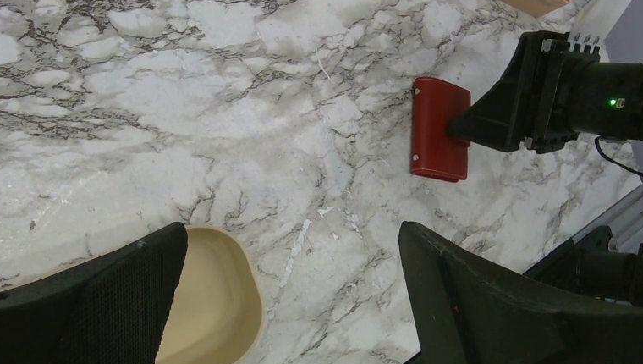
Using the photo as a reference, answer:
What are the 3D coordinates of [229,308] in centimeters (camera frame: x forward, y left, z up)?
(28.6, 7.3, -10.0)

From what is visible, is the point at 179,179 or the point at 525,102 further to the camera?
the point at 525,102

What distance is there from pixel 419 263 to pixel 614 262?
19.65 inches

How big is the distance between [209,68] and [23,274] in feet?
0.64

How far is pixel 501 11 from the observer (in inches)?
19.65

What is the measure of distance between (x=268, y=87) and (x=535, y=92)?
0.23 m

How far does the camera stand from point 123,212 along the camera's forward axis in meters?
0.26

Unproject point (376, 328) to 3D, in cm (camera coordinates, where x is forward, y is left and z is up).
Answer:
(35.7, -5.3, -14.2)

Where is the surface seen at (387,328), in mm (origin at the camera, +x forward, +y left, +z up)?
(364, -66, -145)

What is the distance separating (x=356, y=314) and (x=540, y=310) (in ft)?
0.99

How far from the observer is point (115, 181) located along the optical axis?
25.8 cm

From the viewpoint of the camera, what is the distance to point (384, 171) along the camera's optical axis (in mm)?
378

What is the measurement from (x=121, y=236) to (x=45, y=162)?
69 mm

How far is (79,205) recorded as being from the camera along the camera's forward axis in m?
0.25

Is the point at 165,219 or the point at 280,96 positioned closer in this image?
the point at 165,219

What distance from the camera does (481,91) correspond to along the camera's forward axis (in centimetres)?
46.4

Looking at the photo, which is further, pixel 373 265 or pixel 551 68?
pixel 373 265

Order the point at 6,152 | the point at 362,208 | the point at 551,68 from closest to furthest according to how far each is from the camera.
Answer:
1. the point at 6,152
2. the point at 551,68
3. the point at 362,208

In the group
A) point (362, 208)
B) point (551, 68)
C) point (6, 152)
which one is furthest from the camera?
point (362, 208)

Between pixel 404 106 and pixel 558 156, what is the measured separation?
29.2cm

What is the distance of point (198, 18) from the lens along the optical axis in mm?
298

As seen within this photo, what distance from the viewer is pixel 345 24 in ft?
1.21

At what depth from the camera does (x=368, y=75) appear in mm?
379
